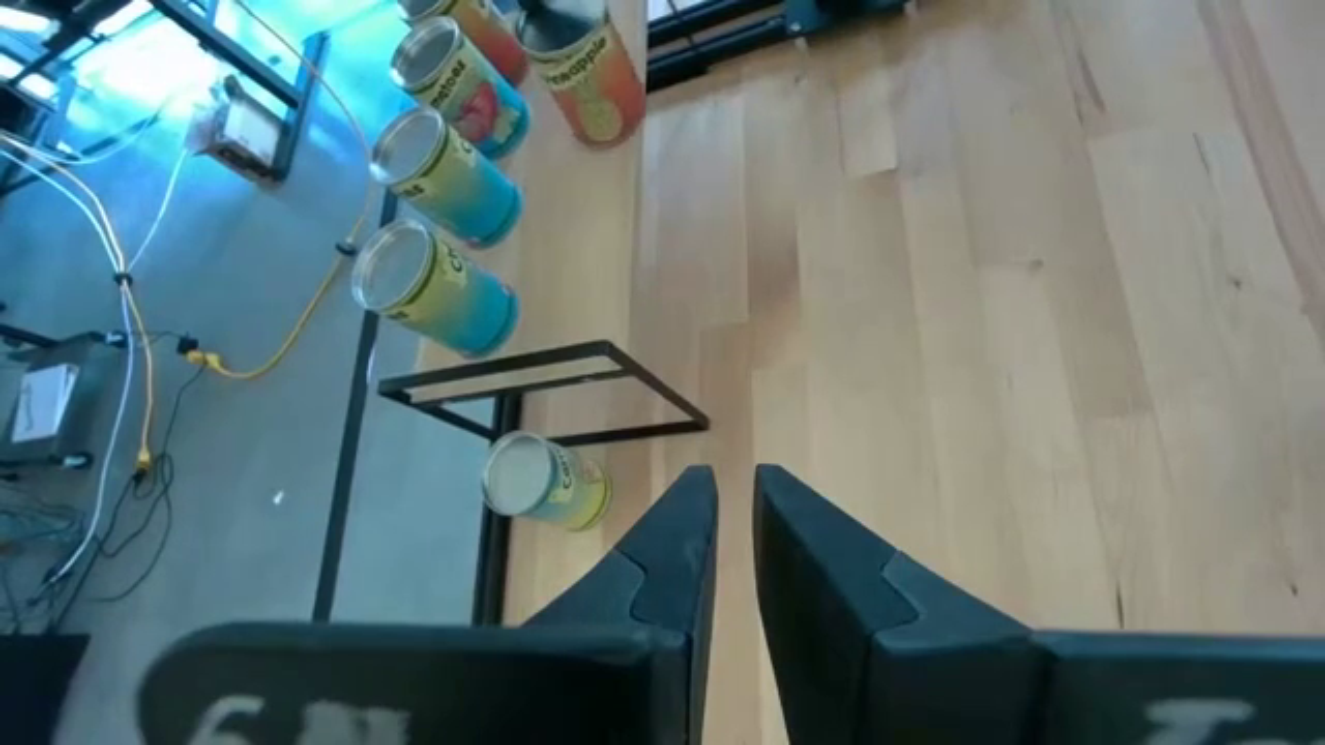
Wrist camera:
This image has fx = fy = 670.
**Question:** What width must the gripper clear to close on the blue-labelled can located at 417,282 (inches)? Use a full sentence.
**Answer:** The blue-labelled can located at 417,282 is roughly 2.5 in across.

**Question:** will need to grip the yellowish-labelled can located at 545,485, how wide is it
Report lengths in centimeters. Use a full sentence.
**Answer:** The yellowish-labelled can located at 545,485 is approximately 5.9 cm in width.

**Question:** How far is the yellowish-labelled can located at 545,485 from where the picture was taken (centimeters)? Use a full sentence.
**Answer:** The yellowish-labelled can located at 545,485 appears at a camera distance of 52.0 cm.

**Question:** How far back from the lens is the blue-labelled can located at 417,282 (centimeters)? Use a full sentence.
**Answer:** The blue-labelled can located at 417,282 is at a depth of 44.2 cm.

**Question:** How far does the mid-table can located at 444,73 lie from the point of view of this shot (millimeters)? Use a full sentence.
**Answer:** From the viewpoint of this photo, the mid-table can located at 444,73 is 513 mm away.

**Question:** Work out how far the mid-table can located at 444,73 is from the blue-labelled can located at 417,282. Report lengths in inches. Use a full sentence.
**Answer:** Measured in 3D, the distance from the mid-table can located at 444,73 to the blue-labelled can located at 417,282 is 7.3 in.

